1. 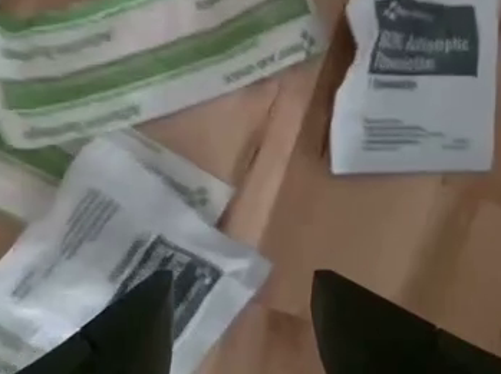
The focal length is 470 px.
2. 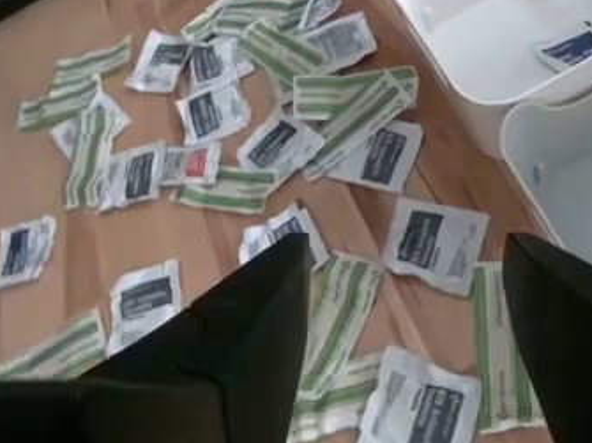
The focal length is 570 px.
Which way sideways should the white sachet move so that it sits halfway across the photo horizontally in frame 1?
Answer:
left
